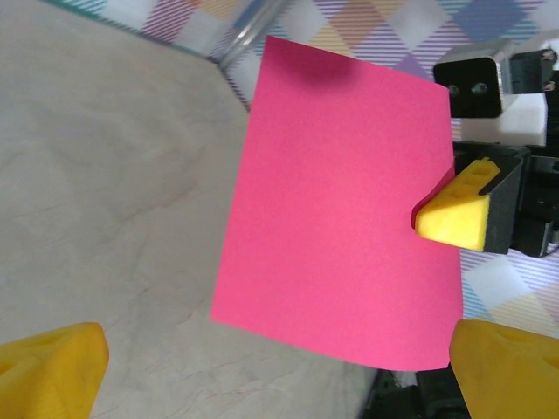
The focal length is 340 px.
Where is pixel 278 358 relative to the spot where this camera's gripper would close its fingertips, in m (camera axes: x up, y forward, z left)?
(-0.146, 0.325, -0.004)

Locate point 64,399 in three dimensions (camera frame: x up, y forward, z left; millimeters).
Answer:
(-42, 76, 47)

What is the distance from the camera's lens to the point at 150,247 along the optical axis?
370 millimetres

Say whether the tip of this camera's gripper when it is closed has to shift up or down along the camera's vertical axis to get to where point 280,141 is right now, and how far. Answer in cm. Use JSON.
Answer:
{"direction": "up", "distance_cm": 7.2}

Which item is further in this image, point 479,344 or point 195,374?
point 195,374

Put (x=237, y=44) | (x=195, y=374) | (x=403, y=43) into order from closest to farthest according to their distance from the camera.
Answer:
(x=195, y=374) < (x=403, y=43) < (x=237, y=44)

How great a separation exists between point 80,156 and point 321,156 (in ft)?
0.978

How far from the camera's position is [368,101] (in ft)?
0.592

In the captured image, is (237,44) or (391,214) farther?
(237,44)

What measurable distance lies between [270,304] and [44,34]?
464 mm

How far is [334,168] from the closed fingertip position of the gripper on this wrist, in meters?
0.116

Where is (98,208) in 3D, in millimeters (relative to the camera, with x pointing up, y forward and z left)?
(3, 348, 180)

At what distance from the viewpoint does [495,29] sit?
0.632 meters

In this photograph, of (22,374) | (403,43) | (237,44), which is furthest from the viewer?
(237,44)

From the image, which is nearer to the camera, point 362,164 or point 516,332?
point 516,332

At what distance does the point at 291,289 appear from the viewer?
8.02 inches

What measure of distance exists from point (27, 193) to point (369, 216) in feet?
0.964

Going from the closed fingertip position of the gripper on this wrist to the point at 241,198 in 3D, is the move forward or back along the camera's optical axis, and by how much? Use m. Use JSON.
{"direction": "forward", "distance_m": 0.102}

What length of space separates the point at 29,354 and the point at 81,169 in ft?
1.090

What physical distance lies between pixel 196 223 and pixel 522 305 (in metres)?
0.650

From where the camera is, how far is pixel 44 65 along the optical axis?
402mm

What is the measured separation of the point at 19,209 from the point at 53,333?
0.859 feet

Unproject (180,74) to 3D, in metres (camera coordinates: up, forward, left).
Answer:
(0.260, 0.652, 0.180)

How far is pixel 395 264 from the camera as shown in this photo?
0.662 ft

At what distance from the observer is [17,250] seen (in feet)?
0.883

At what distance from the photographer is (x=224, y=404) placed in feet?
1.078

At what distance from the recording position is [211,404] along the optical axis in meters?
0.319
